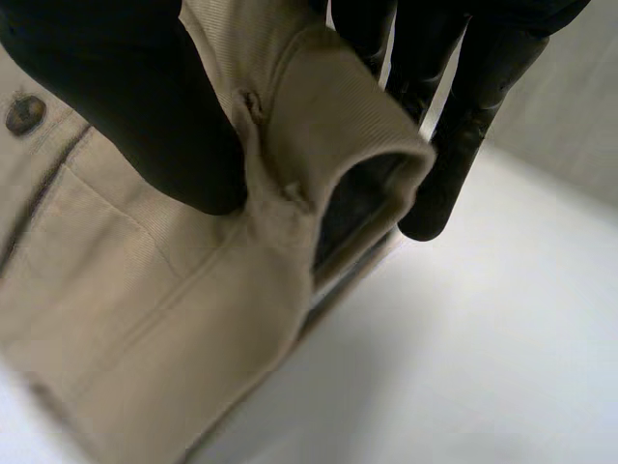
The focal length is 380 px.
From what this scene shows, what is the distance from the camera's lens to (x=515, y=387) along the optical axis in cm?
19.9

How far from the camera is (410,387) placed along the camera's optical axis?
0.19 metres

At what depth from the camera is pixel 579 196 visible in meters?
0.42

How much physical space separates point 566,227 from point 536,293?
0.428 feet

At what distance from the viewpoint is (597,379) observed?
0.21 meters

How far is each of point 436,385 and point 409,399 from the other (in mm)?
17

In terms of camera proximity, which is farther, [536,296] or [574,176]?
[574,176]

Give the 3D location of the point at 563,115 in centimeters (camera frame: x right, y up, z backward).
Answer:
(38.6, 17.0, -56.4)

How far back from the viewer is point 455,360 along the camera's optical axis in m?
0.20

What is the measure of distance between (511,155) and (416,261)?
0.31 metres

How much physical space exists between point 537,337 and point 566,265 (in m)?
0.10

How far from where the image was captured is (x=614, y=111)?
0.52 metres

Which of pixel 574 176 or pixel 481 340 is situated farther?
pixel 574 176

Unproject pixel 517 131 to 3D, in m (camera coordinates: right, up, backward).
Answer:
(0.323, 0.148, -0.577)

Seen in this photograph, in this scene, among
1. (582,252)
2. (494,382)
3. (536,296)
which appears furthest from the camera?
(582,252)

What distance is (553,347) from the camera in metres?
0.23

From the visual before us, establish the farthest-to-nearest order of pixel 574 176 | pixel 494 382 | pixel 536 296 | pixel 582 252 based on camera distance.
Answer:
pixel 574 176, pixel 582 252, pixel 536 296, pixel 494 382

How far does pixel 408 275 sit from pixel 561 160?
405mm

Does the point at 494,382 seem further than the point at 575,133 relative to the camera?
No

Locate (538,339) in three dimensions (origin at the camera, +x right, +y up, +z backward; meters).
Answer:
(0.141, -0.067, -0.228)

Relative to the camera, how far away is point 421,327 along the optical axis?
218mm

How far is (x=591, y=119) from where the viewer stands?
54.3cm

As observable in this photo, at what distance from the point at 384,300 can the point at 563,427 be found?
10.7 centimetres
